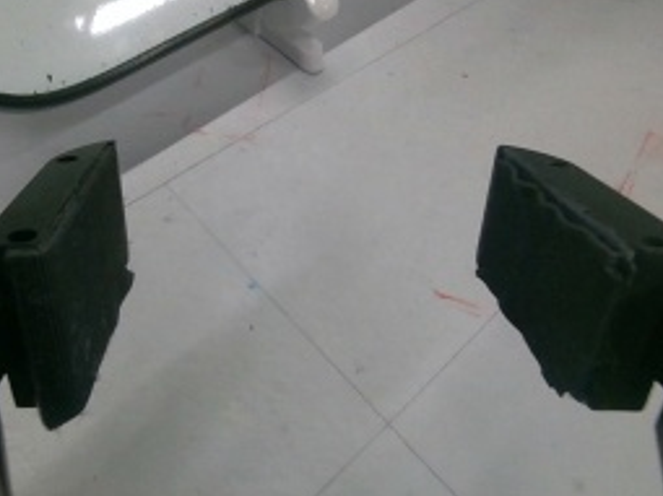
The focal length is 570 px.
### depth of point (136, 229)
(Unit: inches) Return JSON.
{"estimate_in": 6.1}

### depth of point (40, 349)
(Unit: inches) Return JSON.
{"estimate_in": 2.9}

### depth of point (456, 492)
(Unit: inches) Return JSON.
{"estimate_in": 5.4}

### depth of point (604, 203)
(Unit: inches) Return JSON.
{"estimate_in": 3.5}

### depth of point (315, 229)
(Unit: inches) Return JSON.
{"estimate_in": 6.6}

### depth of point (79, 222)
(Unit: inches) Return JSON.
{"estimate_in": 3.2}

